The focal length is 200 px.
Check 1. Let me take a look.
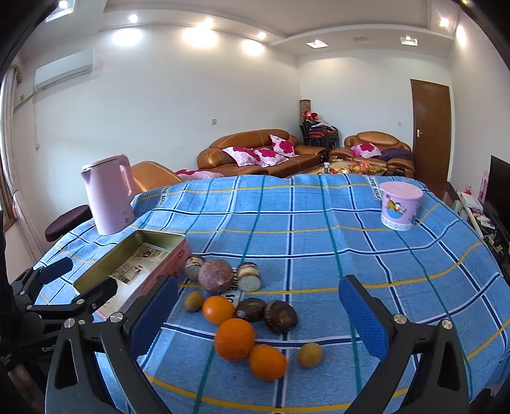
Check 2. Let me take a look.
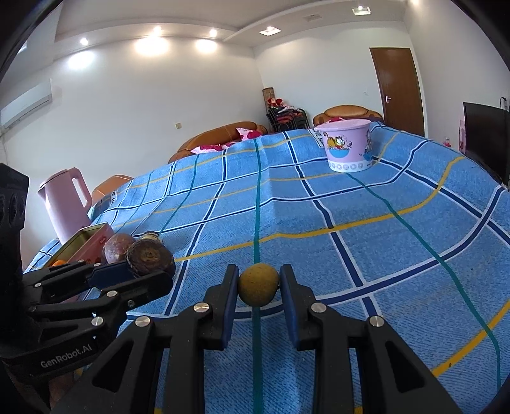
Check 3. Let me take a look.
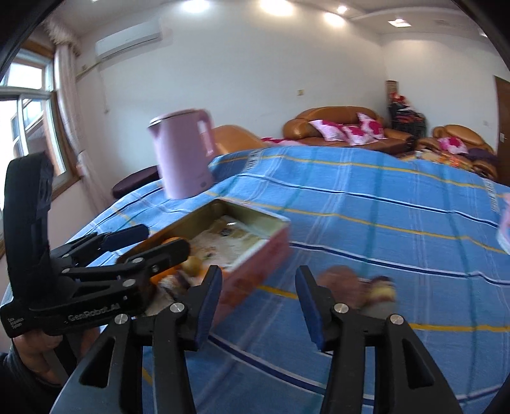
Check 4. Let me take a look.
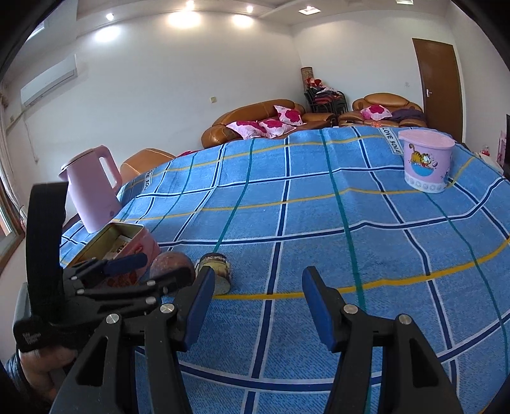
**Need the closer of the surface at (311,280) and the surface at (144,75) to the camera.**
the surface at (311,280)

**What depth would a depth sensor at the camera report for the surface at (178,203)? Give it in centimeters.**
about 38cm

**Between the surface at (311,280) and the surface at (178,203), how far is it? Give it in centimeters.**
about 35cm

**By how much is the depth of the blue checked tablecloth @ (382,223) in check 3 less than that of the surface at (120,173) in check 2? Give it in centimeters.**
171cm

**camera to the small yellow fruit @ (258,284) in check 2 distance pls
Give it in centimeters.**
about 10cm

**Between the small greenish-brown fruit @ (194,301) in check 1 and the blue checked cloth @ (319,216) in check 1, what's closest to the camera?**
the small greenish-brown fruit

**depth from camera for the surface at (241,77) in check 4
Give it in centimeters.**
about 254cm

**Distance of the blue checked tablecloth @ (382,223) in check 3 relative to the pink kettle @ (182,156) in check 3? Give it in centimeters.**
about 43cm

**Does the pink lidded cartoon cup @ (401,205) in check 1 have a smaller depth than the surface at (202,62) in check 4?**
yes

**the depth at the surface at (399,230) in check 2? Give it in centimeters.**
about 15cm

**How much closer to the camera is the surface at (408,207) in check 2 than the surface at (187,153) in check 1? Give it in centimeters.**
230cm

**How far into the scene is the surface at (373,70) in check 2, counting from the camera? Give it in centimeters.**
about 245cm

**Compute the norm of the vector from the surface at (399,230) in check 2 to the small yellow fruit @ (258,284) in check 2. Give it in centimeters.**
about 15cm

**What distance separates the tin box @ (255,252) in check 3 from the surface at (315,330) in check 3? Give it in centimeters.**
about 12cm

